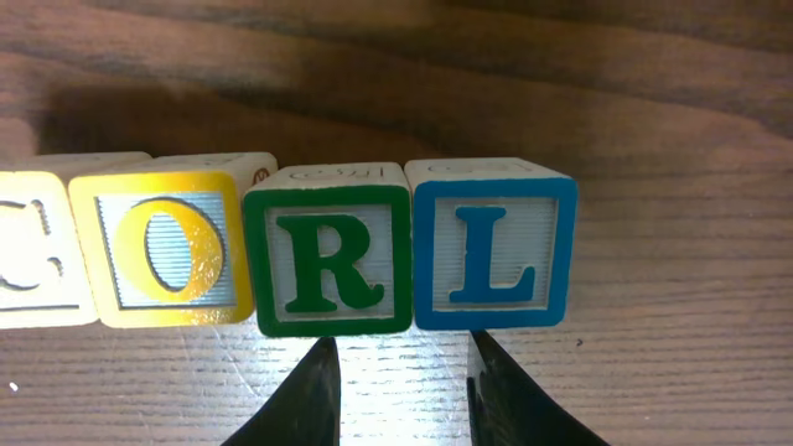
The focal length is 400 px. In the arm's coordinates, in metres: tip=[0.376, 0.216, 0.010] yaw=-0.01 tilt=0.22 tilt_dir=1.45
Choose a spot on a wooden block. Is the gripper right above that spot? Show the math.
Wooden block: at (493, 203)
Going straight down, the gripper lands at: (390, 332)
Error right in the picture ≈ 0.018 m
Error up in the picture ≈ 0.042 m
Picture right, in the arm's axes = (cos(yaw), sin(yaw)) = (cos(-0.01), sin(-0.01)) = (1.000, -0.010)
Picture up, in the arm's axes = (-sin(yaw), cos(yaw)) = (0.010, 1.000)
Move = error right * picture right + error up * picture up = 0.018 * (1.000, -0.010) + 0.042 * (0.010, 1.000) = (0.018, 0.042) m
New position = tip + move = (0.376, 0.216) + (0.018, 0.042) = (0.394, 0.258) m
Length of the move = sqrt(0.018^2 + 0.042^2) = 0.046 m
Lined up (within 0.02 m)? 0.046 >= 0.02, so no
